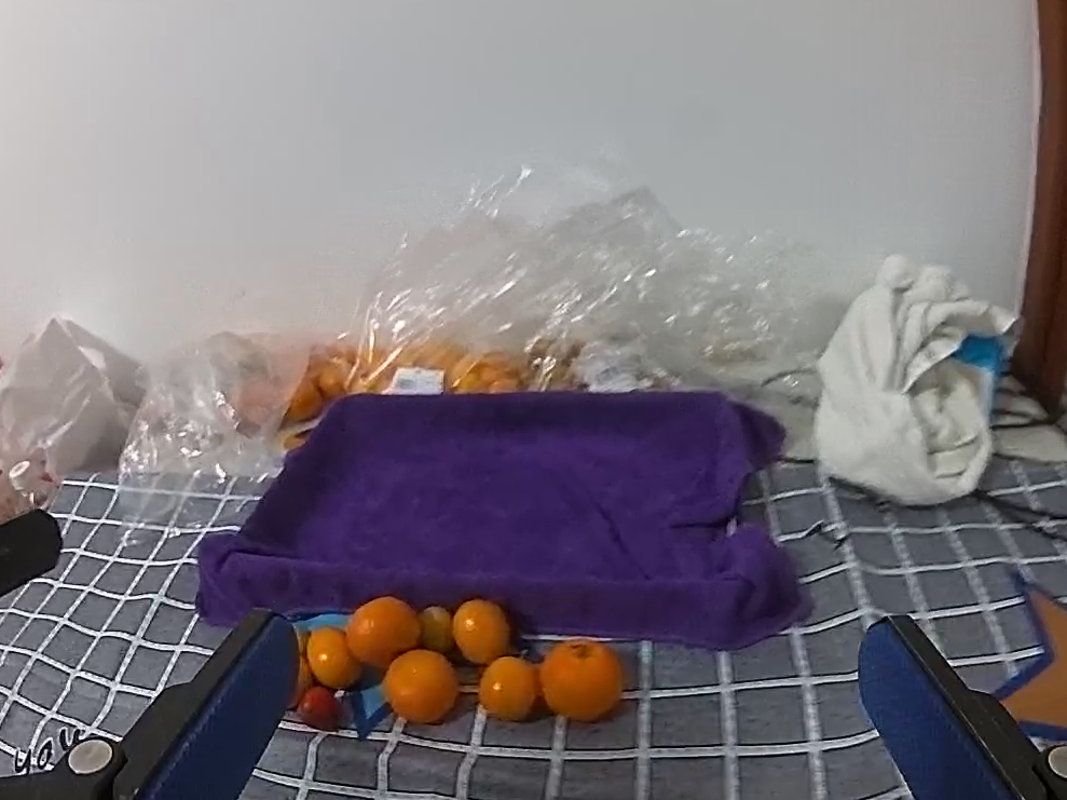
1. Would the small red fruit at pixel <322, 712> appear on the left or right if this photo were shown mirrored?
a: left
b: right
b
2. If someone meant to list the biggest orange at pixel <578, 673> and the small red fruit at pixel <322, 712> from left to right but mistakenly went right to left, which would they name first, the biggest orange at pixel <578, 673> or the small red fruit at pixel <322, 712>?
a: the biggest orange
b: the small red fruit
a
